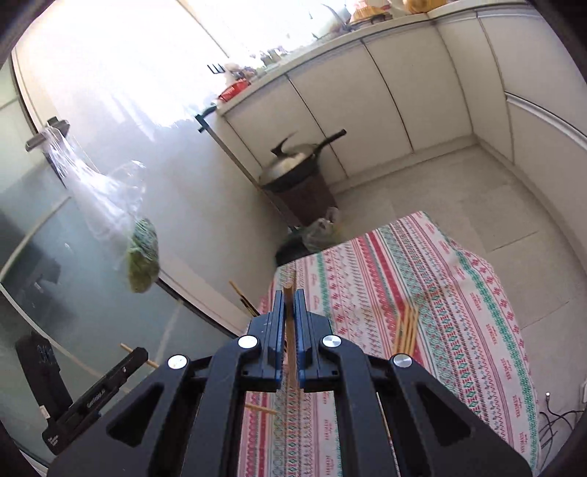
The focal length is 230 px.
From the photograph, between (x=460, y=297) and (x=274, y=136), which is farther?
(x=274, y=136)

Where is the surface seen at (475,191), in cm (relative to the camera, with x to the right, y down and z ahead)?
(80.4, -22.1, 71.6)

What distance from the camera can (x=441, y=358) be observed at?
0.878ft

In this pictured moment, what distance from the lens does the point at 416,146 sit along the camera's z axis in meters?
0.977

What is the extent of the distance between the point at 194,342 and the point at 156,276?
210 mm

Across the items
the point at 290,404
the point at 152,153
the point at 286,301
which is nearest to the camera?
the point at 286,301

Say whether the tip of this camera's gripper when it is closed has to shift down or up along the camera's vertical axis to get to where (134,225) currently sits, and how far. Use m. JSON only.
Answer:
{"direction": "up", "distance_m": 0.064}

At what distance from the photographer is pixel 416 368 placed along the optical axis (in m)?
0.060

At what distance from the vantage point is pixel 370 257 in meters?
0.503

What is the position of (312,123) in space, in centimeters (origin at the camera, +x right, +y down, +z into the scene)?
(11.4, -58.9, 100.2)

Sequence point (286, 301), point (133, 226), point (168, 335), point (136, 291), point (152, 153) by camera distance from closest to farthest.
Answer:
point (286, 301) → point (133, 226) → point (136, 291) → point (168, 335) → point (152, 153)

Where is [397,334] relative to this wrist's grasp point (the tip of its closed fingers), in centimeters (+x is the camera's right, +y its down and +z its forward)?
(18.9, 12.6, 21.3)

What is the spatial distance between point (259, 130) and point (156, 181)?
0.658 meters

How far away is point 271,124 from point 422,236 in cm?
91.8

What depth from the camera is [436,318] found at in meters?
0.320

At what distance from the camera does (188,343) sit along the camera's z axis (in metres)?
0.457

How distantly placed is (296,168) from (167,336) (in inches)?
29.42

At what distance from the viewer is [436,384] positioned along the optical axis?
2.03 inches

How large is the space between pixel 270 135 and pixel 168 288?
925 mm

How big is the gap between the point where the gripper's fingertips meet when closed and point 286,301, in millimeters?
15

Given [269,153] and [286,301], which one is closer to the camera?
[286,301]

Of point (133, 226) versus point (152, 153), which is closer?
point (133, 226)

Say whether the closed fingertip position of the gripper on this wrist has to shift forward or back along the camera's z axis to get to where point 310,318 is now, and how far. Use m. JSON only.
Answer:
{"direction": "back", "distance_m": 0.034}

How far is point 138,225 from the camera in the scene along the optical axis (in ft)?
1.167

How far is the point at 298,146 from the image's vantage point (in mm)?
965

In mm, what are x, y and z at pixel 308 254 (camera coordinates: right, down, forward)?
(82, 52, 971)

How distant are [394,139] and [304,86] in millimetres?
522
